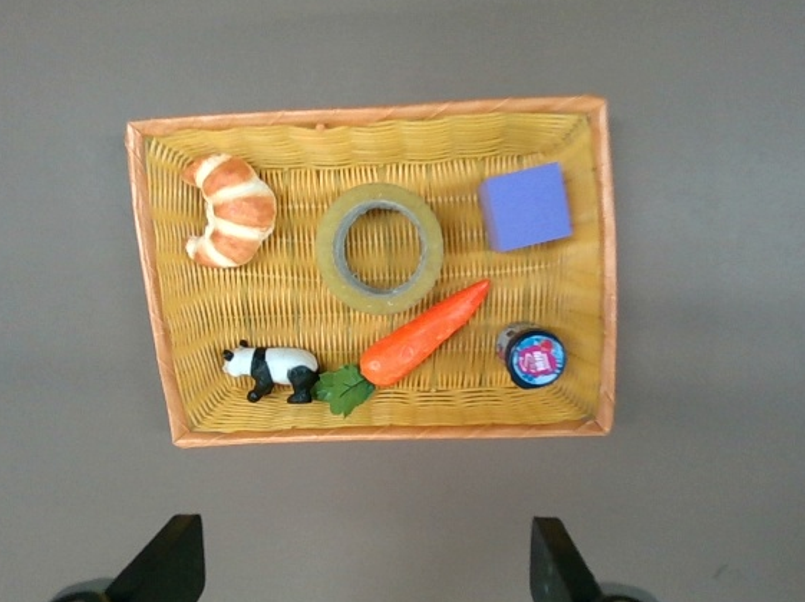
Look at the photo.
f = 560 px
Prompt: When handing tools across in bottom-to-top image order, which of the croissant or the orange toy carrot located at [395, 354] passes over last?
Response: the croissant

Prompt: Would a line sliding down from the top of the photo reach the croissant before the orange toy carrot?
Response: yes

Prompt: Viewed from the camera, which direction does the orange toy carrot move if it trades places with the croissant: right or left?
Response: left

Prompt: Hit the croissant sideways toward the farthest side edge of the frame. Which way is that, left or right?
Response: right

